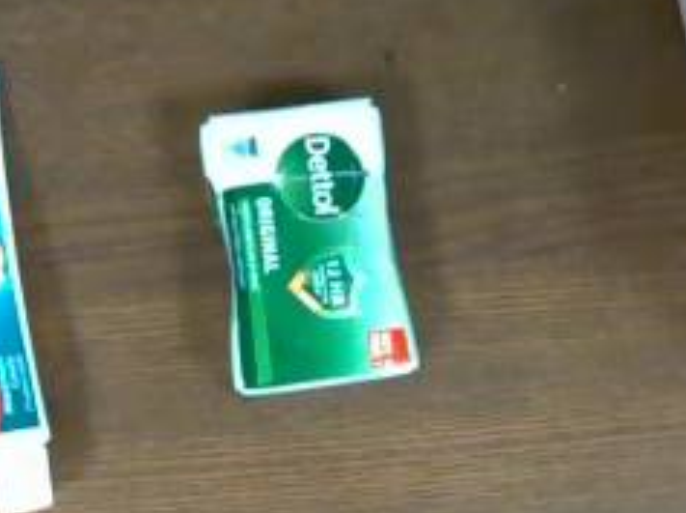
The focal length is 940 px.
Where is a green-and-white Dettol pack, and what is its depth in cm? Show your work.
Location: (293, 160)
Edges: (289, 109), (328, 384)
Span in pixels = sqrt((328 - 289)^2 + (384 - 109)^2) = 278 px
Physical span: about 8.5 cm
Depth = focal length * physical span / span in pixels = 940 * 8.5 / 278 = 28.7 cm
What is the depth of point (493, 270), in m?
0.32
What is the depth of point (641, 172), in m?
0.33
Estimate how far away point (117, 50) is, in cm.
31.8
